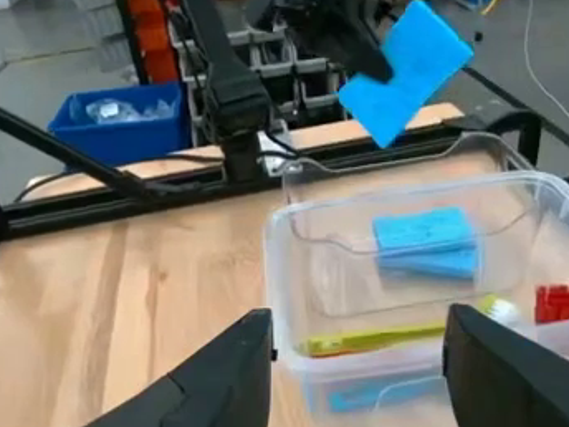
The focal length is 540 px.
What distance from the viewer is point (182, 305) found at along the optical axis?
0.597m

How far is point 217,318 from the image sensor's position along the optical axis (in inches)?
22.52

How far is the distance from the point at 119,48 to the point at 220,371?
2758mm

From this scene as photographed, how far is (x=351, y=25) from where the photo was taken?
43.5 centimetres

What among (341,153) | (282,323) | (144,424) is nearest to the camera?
(144,424)

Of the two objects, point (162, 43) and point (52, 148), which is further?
point (162, 43)

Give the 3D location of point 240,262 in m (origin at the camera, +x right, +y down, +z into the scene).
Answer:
(-0.053, 0.060, 0.648)

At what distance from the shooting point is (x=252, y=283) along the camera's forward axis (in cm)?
61.2

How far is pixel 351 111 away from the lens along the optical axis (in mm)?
465

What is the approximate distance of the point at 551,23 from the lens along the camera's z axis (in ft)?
12.440

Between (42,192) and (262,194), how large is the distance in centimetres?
34.9

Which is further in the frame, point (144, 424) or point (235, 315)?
point (235, 315)

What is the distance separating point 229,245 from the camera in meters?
0.681

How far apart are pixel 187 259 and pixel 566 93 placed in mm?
2814

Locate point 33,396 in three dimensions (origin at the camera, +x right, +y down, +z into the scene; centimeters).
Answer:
(-24.1, 17.6, 51.2)

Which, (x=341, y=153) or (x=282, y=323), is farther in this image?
(x=341, y=153)

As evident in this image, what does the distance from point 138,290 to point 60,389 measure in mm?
145

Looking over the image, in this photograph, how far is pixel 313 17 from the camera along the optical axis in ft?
1.413

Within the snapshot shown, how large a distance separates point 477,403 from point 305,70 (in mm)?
2266

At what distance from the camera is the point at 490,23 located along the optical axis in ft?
12.836

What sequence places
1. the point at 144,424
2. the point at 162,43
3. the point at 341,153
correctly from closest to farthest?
the point at 144,424, the point at 341,153, the point at 162,43

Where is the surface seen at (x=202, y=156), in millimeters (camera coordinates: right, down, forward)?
(-133, -92, 880)

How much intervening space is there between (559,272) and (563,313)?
118mm
